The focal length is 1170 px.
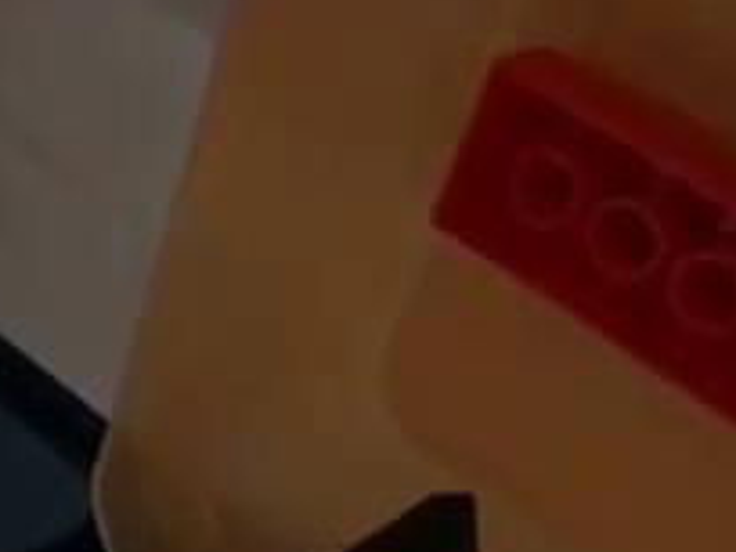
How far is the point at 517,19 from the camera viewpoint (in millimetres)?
210

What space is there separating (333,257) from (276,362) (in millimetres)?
22

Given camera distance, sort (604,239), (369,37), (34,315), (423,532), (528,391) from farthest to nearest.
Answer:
(34,315) → (528,391) → (369,37) → (604,239) → (423,532)

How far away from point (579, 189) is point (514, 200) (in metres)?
0.012

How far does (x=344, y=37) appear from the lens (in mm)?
196

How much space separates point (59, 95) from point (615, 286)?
0.495 feet

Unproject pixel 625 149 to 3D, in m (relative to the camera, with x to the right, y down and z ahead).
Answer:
(0.041, -0.020, 0.183)

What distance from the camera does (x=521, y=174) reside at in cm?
18.9

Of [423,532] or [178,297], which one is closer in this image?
[423,532]

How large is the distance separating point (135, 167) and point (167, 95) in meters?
0.020

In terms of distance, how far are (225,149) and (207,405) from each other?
1.92 inches

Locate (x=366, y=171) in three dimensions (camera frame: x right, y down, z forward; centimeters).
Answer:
(0.1, -1.9, 22.2)

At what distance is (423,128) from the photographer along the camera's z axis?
228mm

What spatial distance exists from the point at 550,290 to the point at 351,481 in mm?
87

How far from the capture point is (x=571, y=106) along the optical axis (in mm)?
180

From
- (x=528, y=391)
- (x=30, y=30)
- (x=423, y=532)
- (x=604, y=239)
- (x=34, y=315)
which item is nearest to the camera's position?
(x=423, y=532)

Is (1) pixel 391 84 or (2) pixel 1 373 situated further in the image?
(2) pixel 1 373

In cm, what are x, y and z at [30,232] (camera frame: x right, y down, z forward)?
(-7.9, -1.0, 30.2)

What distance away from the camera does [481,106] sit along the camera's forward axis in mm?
191

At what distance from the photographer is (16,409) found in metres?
0.319

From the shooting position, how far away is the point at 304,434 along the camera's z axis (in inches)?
9.41

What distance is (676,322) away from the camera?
0.180 m

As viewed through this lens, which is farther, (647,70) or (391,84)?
(391,84)
